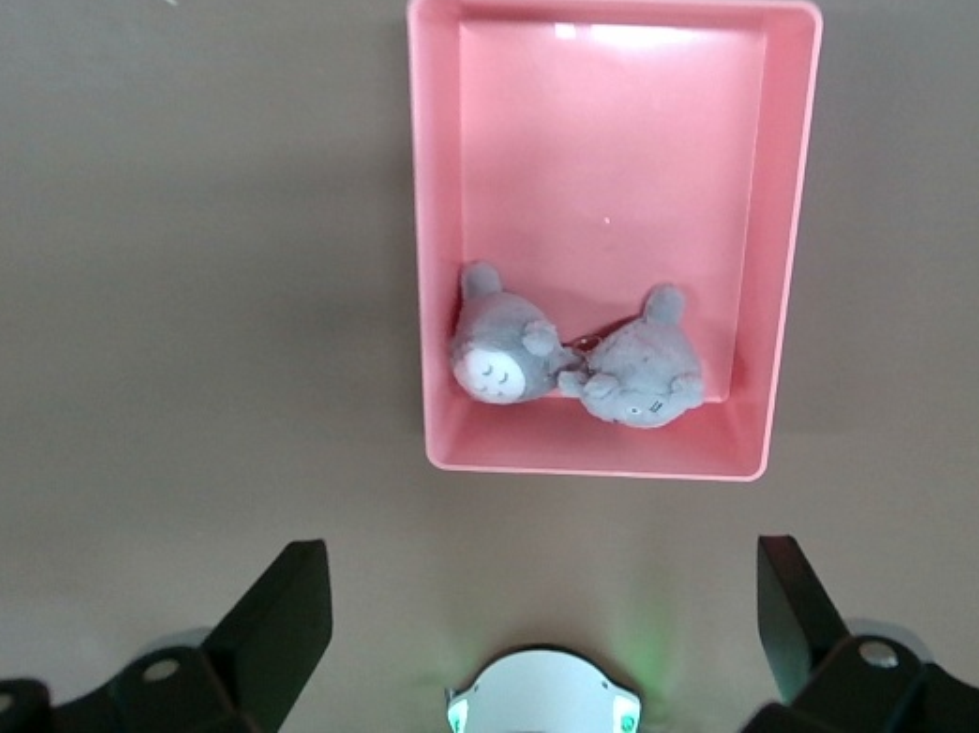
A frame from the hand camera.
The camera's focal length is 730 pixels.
1. Identify whether the end effector should move up or down in the wrist image to point at the pink bin at (610, 141).
Up
2. What distance lies between the small grey plush toy at (509, 357) and the tips of the gripper?
Approximately 355 millimetres
3. The pink bin at (610, 141) is to the right of the end effector, true? Reply YES or NO.
YES
4. find the forward offset of the pink bin at (610, 141) from the fingertips along the gripper's axis
Approximately 391 millimetres
